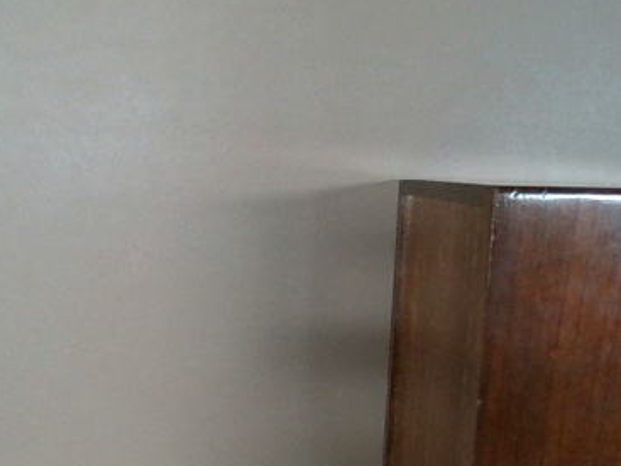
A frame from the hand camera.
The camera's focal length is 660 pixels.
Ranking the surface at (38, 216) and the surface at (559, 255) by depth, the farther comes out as the surface at (38, 216).
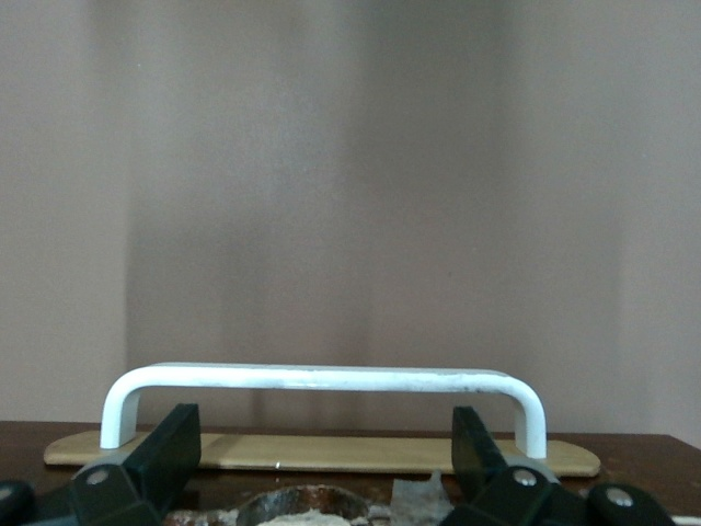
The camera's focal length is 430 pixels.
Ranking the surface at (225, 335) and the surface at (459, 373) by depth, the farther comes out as the surface at (225, 335).
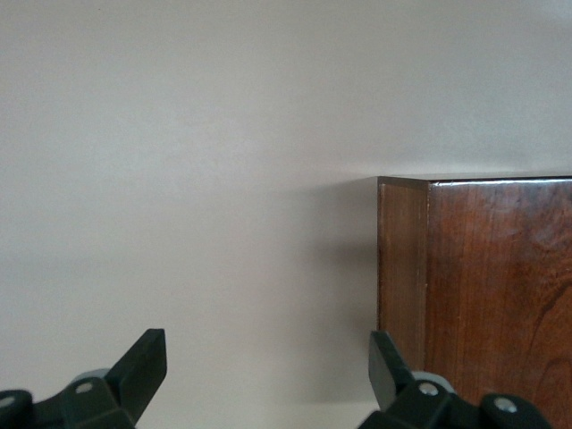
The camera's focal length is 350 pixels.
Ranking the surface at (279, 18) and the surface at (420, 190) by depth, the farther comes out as the surface at (279, 18).
